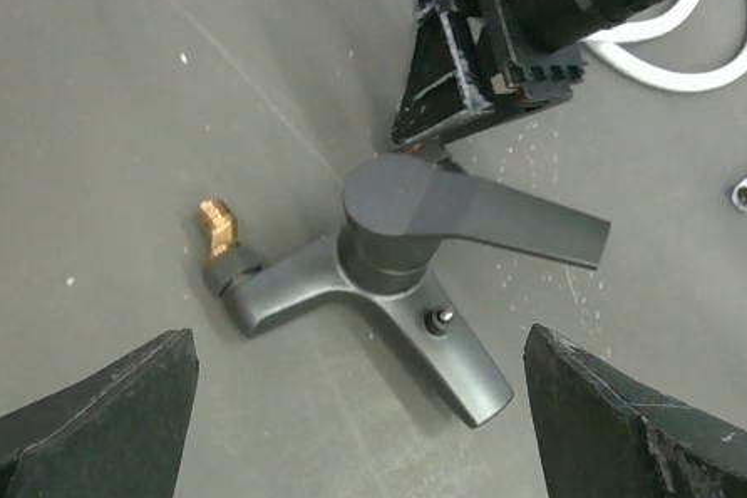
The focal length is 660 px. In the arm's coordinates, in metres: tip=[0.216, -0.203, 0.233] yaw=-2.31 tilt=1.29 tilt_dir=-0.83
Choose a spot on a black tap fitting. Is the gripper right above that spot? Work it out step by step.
Black tap fitting: pixel (396, 235)
Going straight down, the gripper lands at: (239, 455)
Error right in the picture ≈ 0.054 m
Error up in the picture ≈ 0.090 m
Picture right, in the arm's axes = (cos(yaw), sin(yaw)) = (cos(-2.31), sin(-2.31)) = (-0.674, -0.739)
Picture up, in the arm's axes = (-sin(yaw), cos(yaw)) = (0.739, -0.674)
Move = error right × picture right + error up × picture up = 0.054 × (-0.674, -0.739) + 0.090 × (0.739, -0.674) = (0.030, -0.101) m
Goal = tip + move = (0.216, -0.203) + (0.030, -0.101) = (0.246, -0.304) m
Length of the move = √(0.030² + (-0.101)²) = 0.105 m
Lined up (within 0.02 m)? 0.105 ≥ 0.02, so no
